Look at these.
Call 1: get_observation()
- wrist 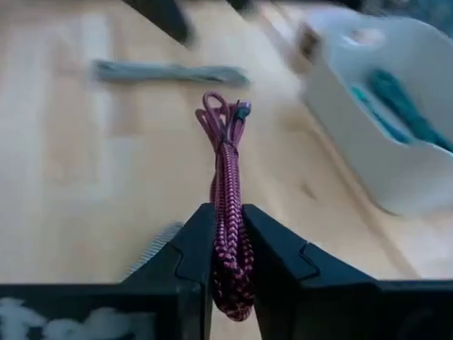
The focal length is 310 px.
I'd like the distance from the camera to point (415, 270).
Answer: 0.245 meters
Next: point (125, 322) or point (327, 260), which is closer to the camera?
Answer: point (125, 322)
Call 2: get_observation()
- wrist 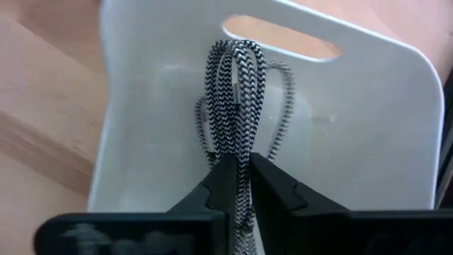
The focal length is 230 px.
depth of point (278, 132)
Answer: 0.162 meters
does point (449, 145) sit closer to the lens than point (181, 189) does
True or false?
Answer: false
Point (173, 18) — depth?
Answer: 0.146 meters
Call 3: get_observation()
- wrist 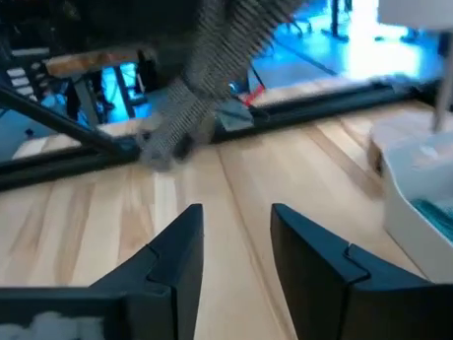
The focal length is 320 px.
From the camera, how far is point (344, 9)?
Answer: 3.833 meters
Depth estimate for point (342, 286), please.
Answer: 0.066 meters
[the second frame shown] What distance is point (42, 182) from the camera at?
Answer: 0.127 meters
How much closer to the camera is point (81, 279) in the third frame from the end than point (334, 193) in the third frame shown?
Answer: 0.188 meters
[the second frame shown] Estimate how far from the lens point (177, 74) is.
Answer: 0.147 meters
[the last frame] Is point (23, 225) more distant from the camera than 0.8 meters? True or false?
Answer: false
